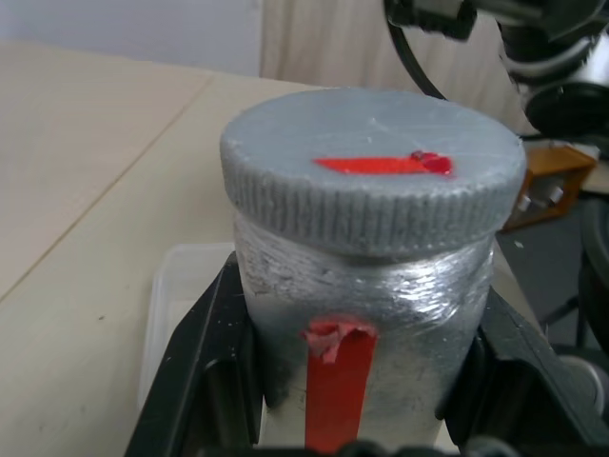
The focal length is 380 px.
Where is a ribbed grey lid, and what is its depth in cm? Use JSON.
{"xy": [363, 214], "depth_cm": 5.1}
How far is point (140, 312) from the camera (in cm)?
24.7
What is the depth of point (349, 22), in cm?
105.1
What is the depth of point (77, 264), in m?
0.278
